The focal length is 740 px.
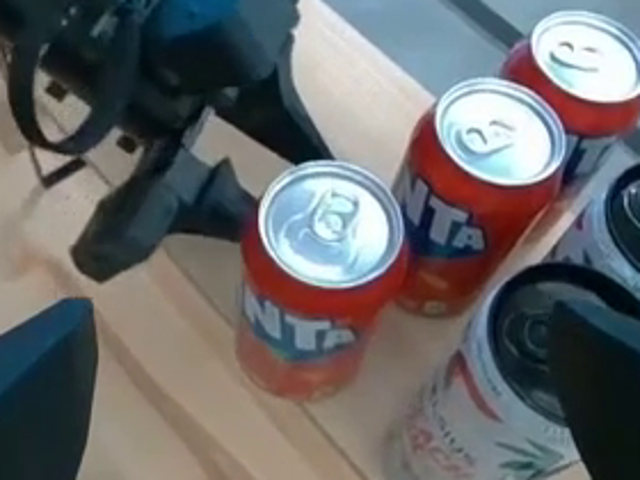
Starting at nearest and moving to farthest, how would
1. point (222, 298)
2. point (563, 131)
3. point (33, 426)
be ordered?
1. point (33, 426)
2. point (563, 131)
3. point (222, 298)

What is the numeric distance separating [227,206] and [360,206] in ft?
0.249

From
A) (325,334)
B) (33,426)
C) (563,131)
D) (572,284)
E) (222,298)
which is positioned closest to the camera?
(33,426)

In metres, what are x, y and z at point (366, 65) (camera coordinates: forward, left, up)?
(0.488, -0.030, 0.114)

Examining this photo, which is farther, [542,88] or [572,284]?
[542,88]

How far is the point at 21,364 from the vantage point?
81mm

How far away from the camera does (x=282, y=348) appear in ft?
1.013

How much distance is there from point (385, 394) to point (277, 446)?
155 mm

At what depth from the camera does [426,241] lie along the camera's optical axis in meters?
0.339

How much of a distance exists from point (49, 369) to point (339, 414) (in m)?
0.295

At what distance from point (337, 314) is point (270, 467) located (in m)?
0.253

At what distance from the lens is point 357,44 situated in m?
0.496

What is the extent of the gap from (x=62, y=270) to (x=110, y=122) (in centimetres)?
26.0

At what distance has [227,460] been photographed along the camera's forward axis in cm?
49.5

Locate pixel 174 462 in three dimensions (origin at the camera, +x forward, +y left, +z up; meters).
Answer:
(0.489, 0.096, -0.146)

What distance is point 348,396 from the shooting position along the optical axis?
37.3 cm

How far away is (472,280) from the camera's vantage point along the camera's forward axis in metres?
0.359

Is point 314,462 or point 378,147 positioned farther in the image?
point 314,462

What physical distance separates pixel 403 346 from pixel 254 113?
142 mm

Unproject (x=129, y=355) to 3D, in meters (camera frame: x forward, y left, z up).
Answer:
(0.521, 0.135, -0.081)

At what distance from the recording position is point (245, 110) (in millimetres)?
383

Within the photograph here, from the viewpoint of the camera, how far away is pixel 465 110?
31.6cm
